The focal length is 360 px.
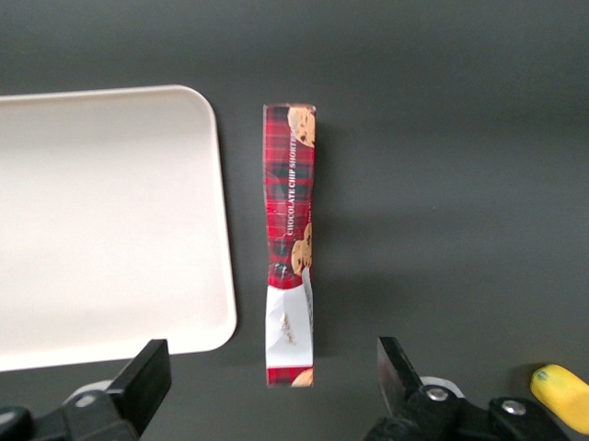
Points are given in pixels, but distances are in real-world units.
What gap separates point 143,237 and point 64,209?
83 millimetres

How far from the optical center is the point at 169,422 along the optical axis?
1.298ft

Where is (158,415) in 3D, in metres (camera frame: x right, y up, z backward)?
(-0.154, -0.212, -0.395)

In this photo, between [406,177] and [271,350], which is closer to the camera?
[271,350]

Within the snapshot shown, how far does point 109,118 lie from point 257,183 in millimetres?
161

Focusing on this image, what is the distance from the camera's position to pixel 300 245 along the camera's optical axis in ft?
1.016

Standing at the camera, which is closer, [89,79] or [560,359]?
[89,79]

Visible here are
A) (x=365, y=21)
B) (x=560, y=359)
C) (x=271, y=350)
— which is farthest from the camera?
(x=560, y=359)

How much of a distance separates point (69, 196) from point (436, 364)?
0.433 meters

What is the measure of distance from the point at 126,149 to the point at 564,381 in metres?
0.514

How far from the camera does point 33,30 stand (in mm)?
343

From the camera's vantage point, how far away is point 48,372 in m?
0.384

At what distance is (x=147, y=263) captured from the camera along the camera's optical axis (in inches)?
14.76

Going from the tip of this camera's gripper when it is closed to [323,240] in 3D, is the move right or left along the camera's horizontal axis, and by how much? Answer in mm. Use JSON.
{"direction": "right", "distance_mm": 40}

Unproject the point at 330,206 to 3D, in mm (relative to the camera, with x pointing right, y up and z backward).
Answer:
(35, 20, -375)

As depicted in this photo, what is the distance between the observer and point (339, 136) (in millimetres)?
367

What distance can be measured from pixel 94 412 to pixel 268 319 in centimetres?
22.0

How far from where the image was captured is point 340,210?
1.232 feet

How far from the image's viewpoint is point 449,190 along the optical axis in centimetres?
37.8

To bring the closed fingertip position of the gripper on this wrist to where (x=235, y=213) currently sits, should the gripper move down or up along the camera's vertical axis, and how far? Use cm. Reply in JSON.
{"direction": "up", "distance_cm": 6.5}

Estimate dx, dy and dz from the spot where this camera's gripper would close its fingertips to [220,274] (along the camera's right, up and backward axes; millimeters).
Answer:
(-69, 0, -216)

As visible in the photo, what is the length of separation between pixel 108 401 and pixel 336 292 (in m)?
0.300

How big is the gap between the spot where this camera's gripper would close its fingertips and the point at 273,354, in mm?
162

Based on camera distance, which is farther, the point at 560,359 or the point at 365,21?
the point at 560,359

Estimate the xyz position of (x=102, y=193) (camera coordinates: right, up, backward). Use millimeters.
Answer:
(-199, 33, -364)

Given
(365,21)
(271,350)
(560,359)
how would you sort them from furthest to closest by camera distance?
1. (560,359)
2. (365,21)
3. (271,350)

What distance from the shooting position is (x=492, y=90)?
369 millimetres
